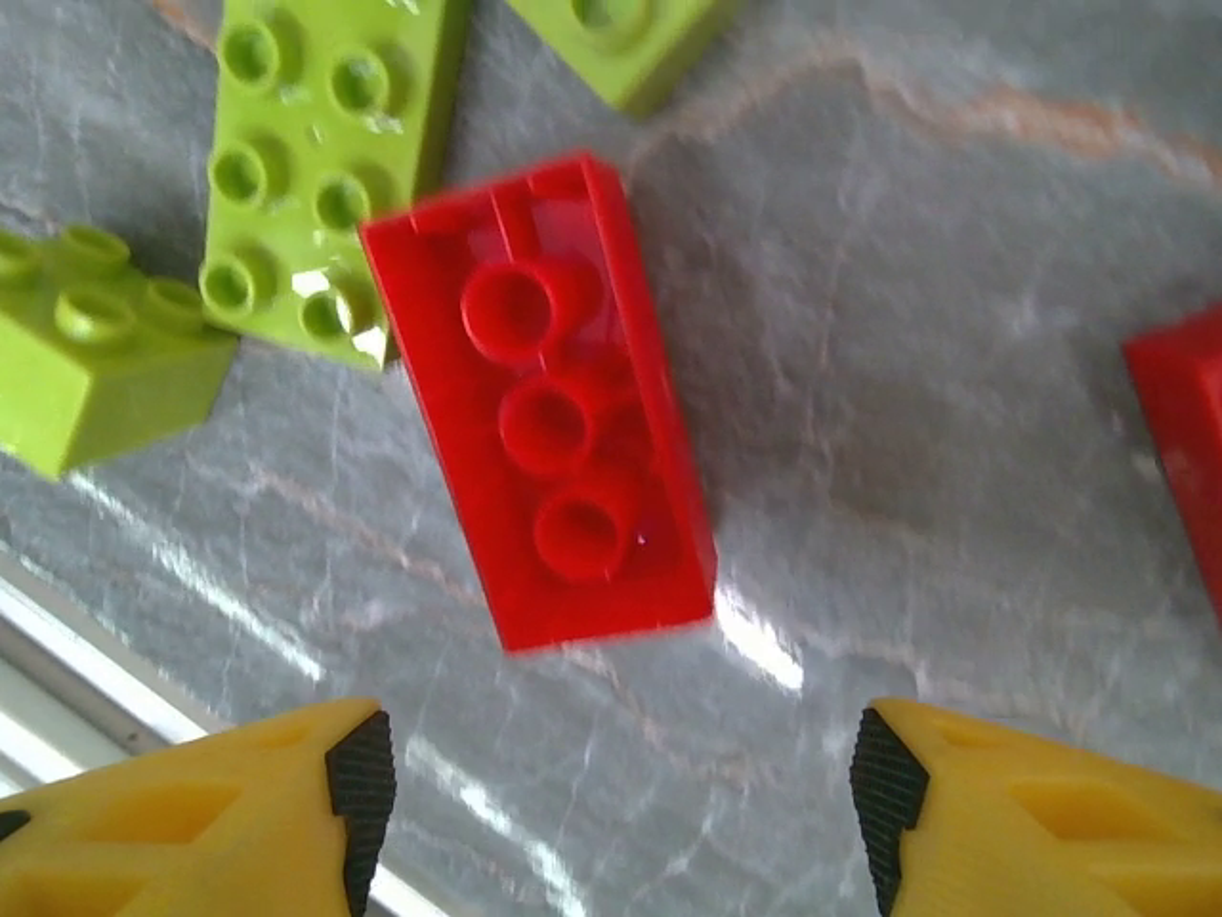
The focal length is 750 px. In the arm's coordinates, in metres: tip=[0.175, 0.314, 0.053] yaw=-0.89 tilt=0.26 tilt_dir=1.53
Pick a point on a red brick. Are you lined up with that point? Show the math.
Red brick: at (545, 402)
Where the gripper would land: (663, 595)
Gap right in the image ~ -0.014 m
Gap up in the image ~ 0.038 m
Image right, in the arm's axes = (cos(yaw), sin(yaw)) = (cos(-0.89), sin(-0.89)) = (0.629, -0.777)
Image up, in the arm's axes = (-sin(yaw), cos(yaw)) = (0.777, 0.629)
Move = gap right * image right + gap up * image up = -0.014 * (0.629, -0.777) + 0.038 * (0.777, 0.629) = (0.021, 0.035) m
New position = tip + move = (0.175, 0.314) + (0.021, 0.035) = (0.196, 0.349) m
Length of the move = sqrt(0.021**2 + 0.035**2) = 0.041 m
Lined up (within 0.02 m)? 0.041 >= 0.02, so no
